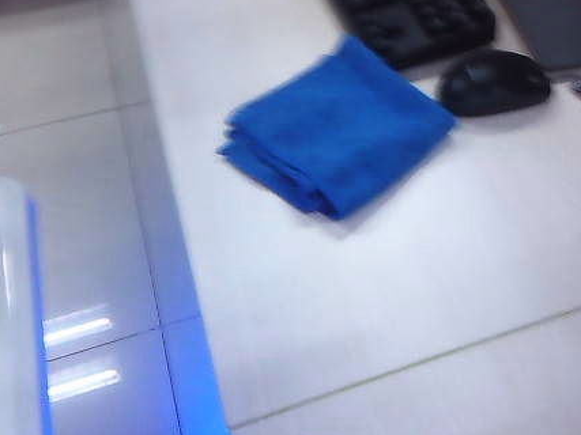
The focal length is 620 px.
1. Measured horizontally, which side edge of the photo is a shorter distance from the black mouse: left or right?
right
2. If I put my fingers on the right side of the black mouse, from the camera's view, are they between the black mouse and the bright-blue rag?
no
